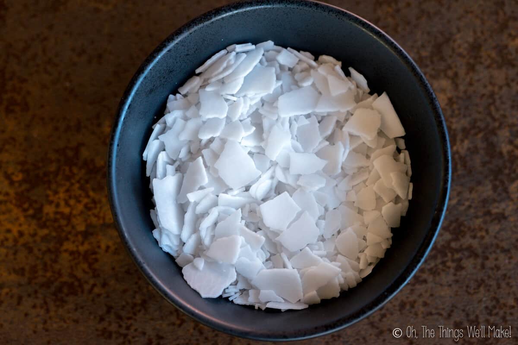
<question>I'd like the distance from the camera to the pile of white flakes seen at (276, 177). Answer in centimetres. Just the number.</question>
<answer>24</answer>
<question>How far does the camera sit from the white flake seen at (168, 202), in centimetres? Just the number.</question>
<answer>24</answer>
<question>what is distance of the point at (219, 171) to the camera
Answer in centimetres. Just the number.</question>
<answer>24</answer>
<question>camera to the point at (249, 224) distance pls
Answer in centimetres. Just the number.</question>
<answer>24</answer>
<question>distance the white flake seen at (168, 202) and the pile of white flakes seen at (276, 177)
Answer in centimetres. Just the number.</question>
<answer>4</answer>
